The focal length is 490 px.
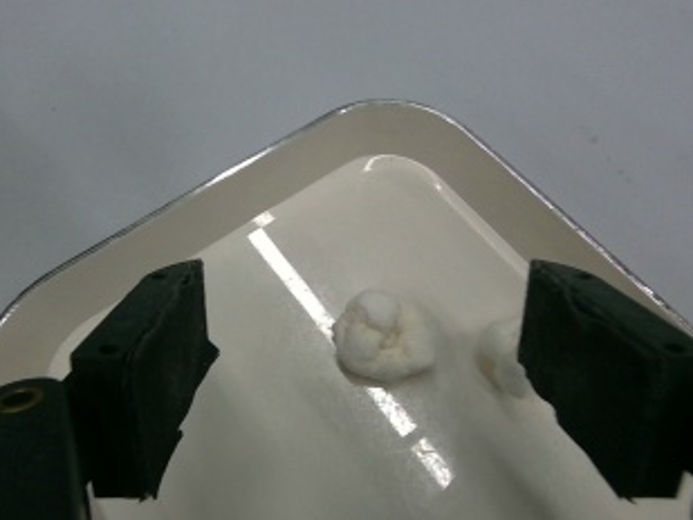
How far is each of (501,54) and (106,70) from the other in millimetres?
155

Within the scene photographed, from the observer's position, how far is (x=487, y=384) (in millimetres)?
128

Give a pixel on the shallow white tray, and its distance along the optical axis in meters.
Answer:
(185, 225), 0.140 meters

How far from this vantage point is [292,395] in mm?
128

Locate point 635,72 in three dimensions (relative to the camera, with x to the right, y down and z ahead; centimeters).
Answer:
(10.6, -6.9, 18.3)

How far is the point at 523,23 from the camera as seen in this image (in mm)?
196

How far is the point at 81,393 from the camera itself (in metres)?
0.06

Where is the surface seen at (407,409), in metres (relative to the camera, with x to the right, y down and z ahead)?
(0.015, 0.038, 0.126)

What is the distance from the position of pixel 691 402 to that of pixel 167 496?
4.33 inches

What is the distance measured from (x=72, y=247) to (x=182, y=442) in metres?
0.07

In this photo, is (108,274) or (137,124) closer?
(108,274)

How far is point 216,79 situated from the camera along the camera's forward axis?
0.18 meters

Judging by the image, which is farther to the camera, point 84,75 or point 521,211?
point 84,75

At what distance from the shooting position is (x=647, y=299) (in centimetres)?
11.9

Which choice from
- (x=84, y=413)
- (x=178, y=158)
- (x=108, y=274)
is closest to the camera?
(x=84, y=413)

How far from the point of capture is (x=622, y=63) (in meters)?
0.18

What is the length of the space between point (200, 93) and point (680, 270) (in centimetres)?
17.0

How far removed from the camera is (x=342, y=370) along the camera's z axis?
0.428 ft
